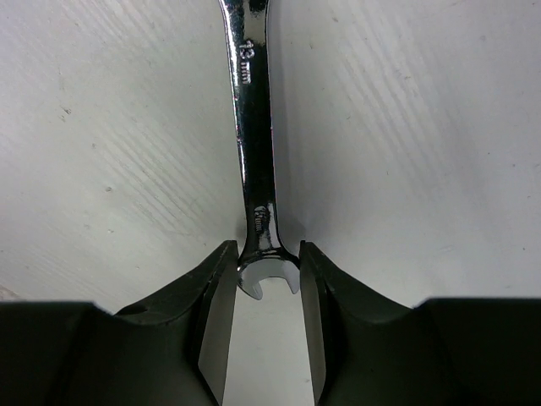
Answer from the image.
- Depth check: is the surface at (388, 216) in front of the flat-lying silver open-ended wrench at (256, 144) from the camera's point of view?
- No.
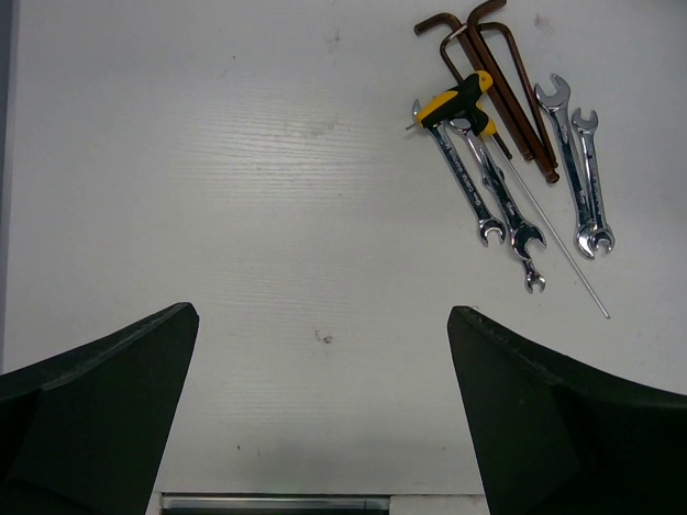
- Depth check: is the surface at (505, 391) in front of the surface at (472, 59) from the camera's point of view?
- Yes.
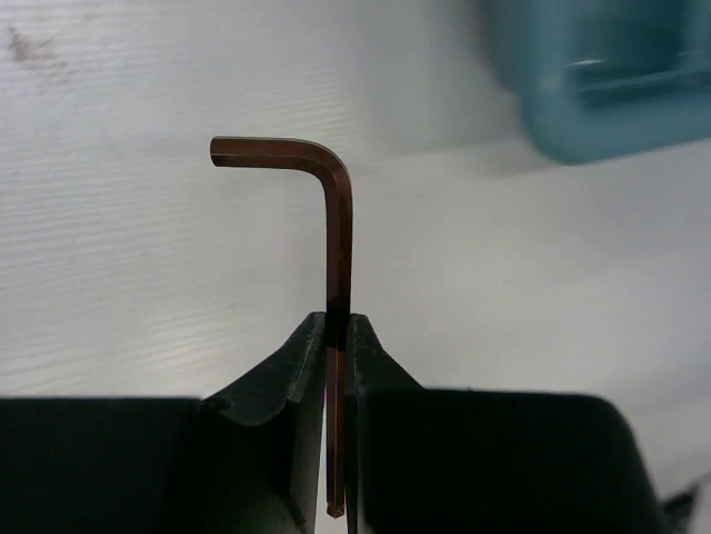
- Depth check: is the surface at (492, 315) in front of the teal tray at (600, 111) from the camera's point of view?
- No.
